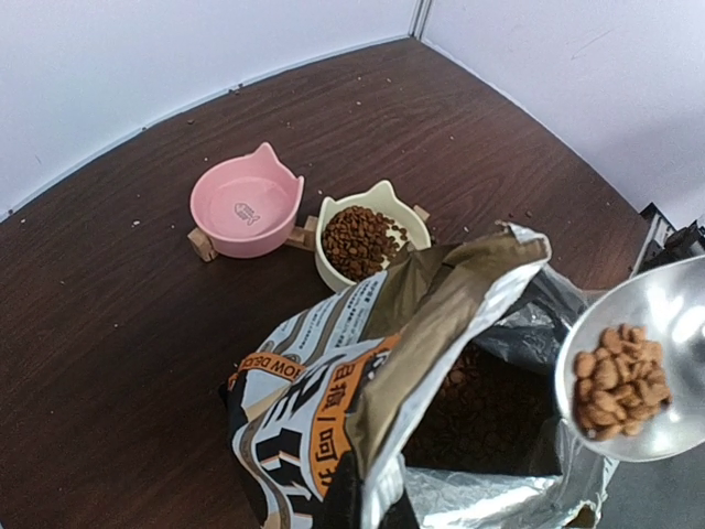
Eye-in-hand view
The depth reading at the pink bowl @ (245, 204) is 43.1 centimeters.
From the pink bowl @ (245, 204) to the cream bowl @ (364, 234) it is 15.1 centimeters.
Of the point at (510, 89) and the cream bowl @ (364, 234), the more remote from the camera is the point at (510, 89).
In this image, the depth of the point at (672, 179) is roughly 56.3 centimeters.
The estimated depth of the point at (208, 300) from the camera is 39.2 centimeters.
